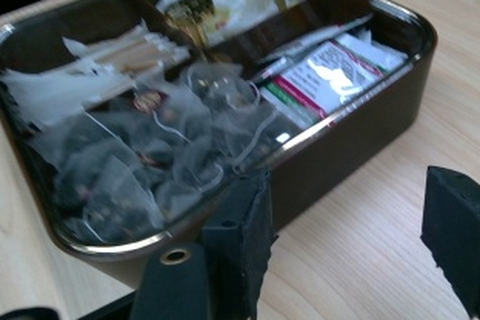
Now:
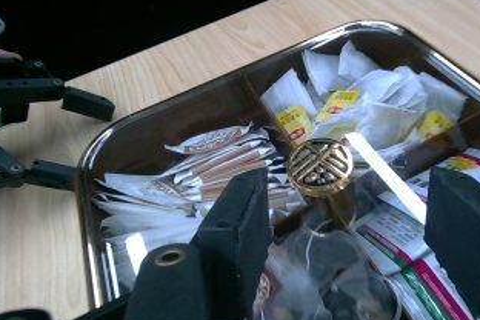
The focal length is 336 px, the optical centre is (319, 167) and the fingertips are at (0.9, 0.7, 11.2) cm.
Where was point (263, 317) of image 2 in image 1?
[155, 115]
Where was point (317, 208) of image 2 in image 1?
[201, 58]
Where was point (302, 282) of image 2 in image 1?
[186, 94]
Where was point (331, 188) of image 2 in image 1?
[196, 16]
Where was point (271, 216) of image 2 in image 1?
[161, 67]
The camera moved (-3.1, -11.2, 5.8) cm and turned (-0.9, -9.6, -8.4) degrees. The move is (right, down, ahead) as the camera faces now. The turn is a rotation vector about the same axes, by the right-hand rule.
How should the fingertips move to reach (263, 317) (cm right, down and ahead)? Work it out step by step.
Match in image 1: (155, 115)
Lens distortion: small
Corrected for the turn = (155, 115) rotated by (0.9, 9.6, 8.4) degrees = (228, 95)
Parallax in y = 95 - 317 = -222 px
Pixels from centre = 95 - 167 = -72 px
Depth = (focal length · move down - pixels from centre · move ahead) / parallax = (336 · (-11.2) - (-72) · 5.8) / (-222) = (-3763.2 - (-417.6)) / (-222) = -3345.6 / (-222) = 15.1 cm
Right of the camera = (x - centre x) · depth / focal length = (263 - 319) · 15.1 / 336 = -2.5 cm
Down from the camera = (y - centre y) · depth / focal length = (317 - 167) · 15.1 / 336 = 6.7 cm
Offset = (right, down, depth) - fingertips = (-2.5, 6.7, 15.1) - (0.9, 0.7, 11.2) = (-3.4, 6.0, 3.9) cm
Is that point where the fingertips would close? no
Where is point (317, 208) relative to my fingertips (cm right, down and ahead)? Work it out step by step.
Match in image 1: (201, 58)
Lens distortion: small
Corrected for the turn = (201, 58) rotated by (0.9, 9.6, 8.4) degrees = (277, 45)
Parallax in y = 45 - 208 = -163 px
Pixels from centre = 45 - 167 = -122 px
Depth = (focal length · move down - pixels from centre · move ahead) / parallax = (336 · (-11.2) - (-122) · 5.8) / (-163) = (-3763.2 - (-707.6)) / (-163) = -3055.6 / (-163) = 18.7 cm
Right of the camera = (x - centre x) · depth / focal length = (317 - 319) · 18.7 / 336 = -0.1 cm
Down from the camera = (y - centre y) · depth / focal length = (208 - 167) · 18.7 / 336 = 2.3 cm
Offset = (right, down, depth) - fingertips = (-0.1, 2.3, 18.7) - (0.9, 0.7, 11.2) = (-1.0, 1.6, 7.5) cm
Is that point where the fingertips would close? no
